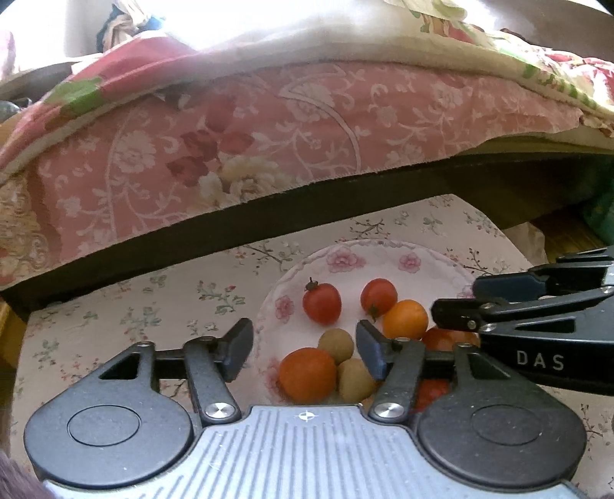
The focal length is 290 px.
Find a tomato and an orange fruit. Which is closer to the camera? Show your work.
Tomato: pixel (321, 298), depth ~ 20.9 cm
Orange fruit: pixel (307, 371), depth ~ 16.0 cm
Comparison: 16.0 < 20.9
Closer: orange fruit
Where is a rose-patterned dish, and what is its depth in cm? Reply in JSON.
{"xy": [423, 276], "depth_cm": 23.0}
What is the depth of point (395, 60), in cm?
24.0
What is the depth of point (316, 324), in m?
0.216
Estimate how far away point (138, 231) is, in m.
0.239
